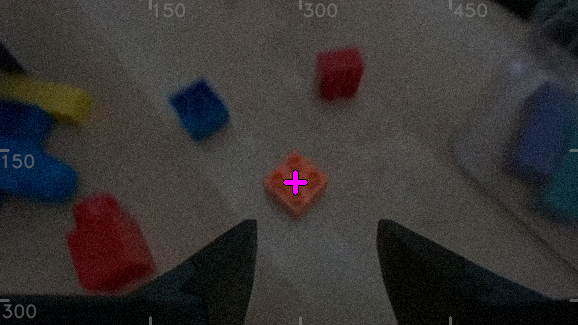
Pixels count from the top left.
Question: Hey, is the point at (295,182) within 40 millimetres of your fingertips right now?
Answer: No

